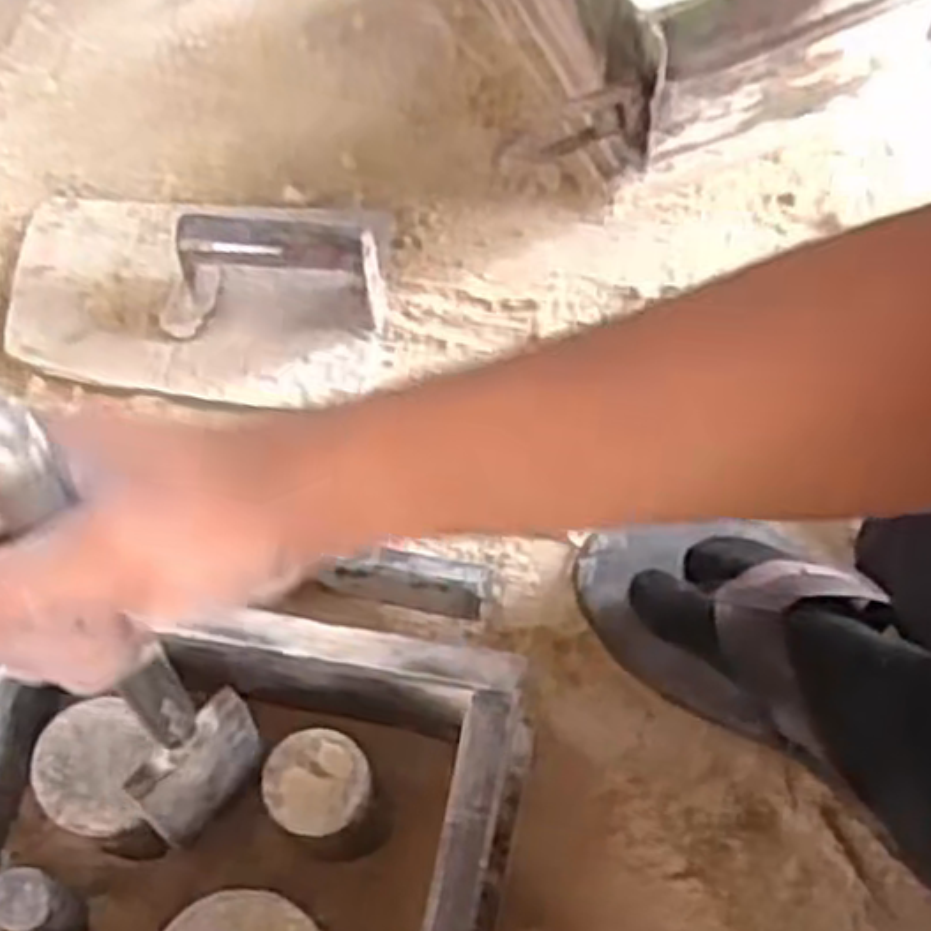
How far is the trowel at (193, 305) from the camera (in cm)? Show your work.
Opposite edges: (6, 298), (386, 315)
Real size: about 21.9 cm
Size in pixels = sqrt((386 - 6)^2 + (315 - 298)^2) = 380 px
Focal length: about 1240 px
Distance = focal length * real size / size in pixels = 1240 * 21.9 / 380 = 71.5 cm
